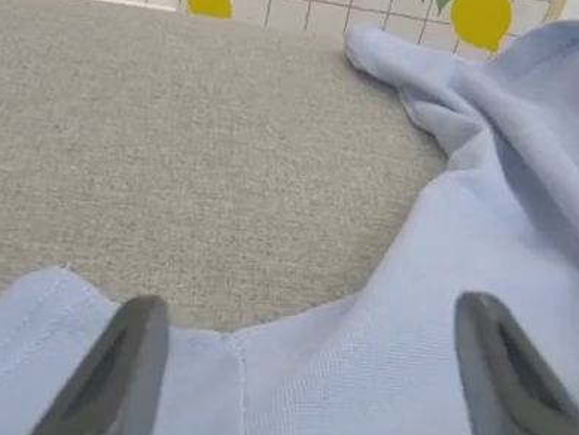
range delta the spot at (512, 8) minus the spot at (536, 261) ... 694 millimetres
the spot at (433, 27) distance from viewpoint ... 931 millimetres
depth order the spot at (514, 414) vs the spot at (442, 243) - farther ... the spot at (442, 243)
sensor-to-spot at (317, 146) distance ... 300 millimetres
